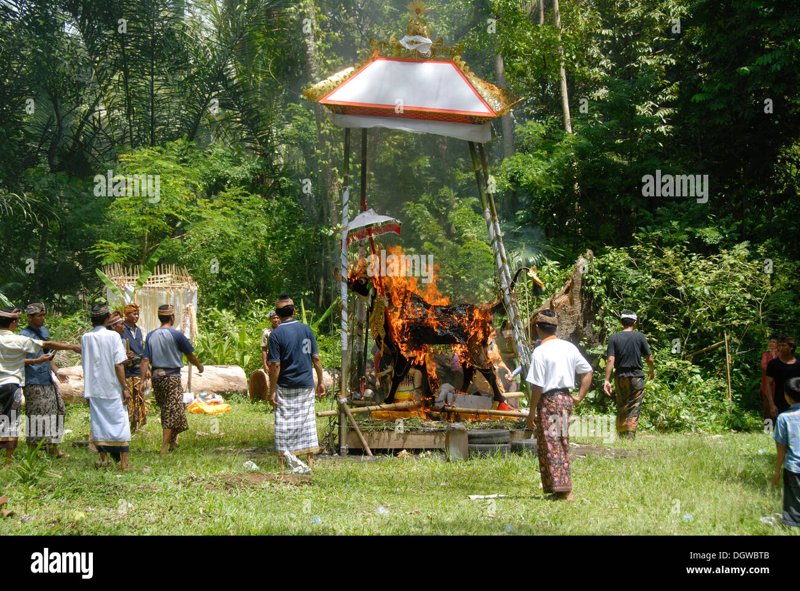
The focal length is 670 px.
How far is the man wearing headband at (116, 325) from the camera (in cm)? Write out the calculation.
Endpoints: (120, 311), (120, 337)
Actual size ~ 36.4 cm
Size in pixels = 337 - 311 = 26 px
Distance from the camera = focal length * actual size / size in pixels = 670 * 36.4 / 26 = 938.0 cm
